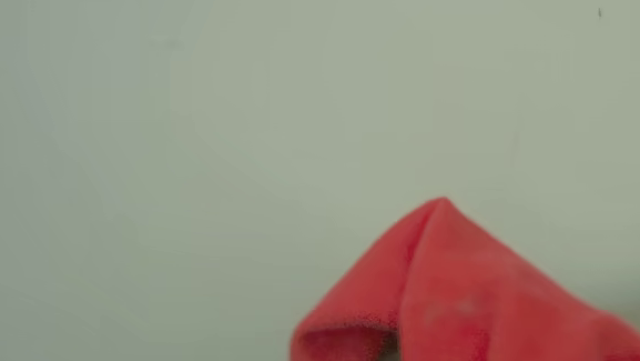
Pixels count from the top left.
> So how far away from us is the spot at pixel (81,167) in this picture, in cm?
44.1 centimetres.
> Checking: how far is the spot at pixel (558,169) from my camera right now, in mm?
420 millimetres.
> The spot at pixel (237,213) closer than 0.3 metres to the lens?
No.
